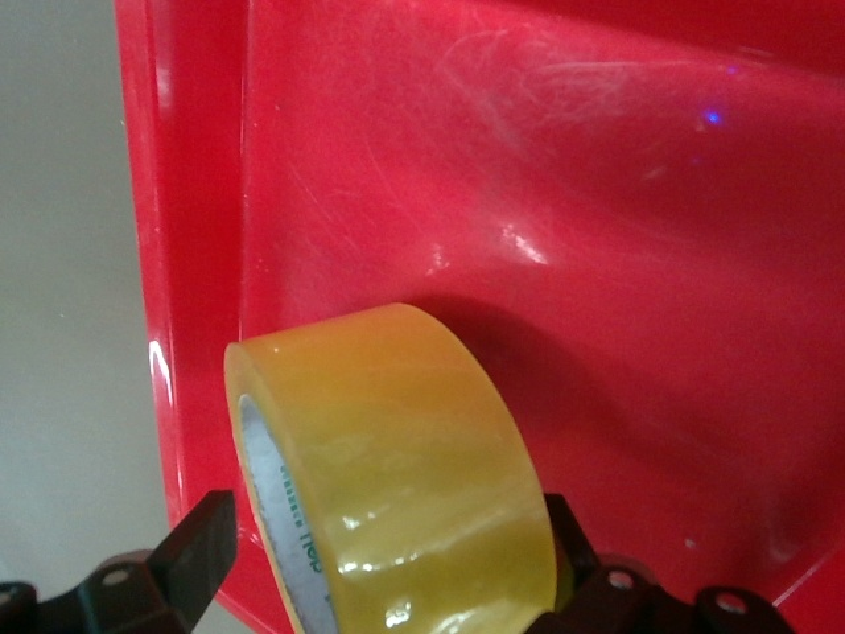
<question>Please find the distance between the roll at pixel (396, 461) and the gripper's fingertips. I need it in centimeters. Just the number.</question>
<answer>5.7</answer>
